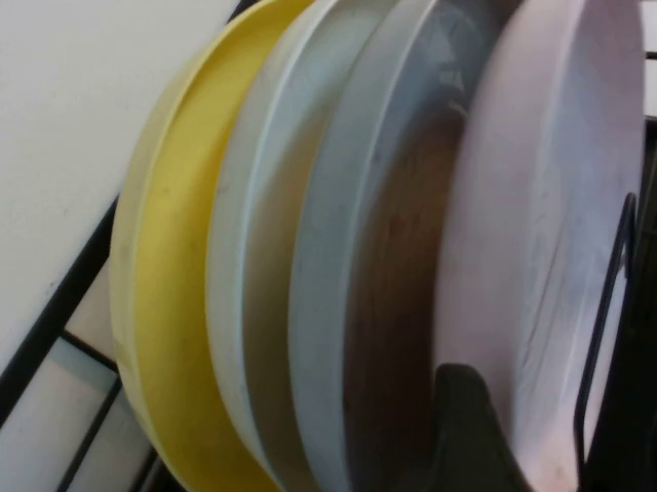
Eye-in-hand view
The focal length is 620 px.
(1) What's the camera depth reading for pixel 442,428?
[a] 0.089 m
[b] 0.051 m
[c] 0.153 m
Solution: a
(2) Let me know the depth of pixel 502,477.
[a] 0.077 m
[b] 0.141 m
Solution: a
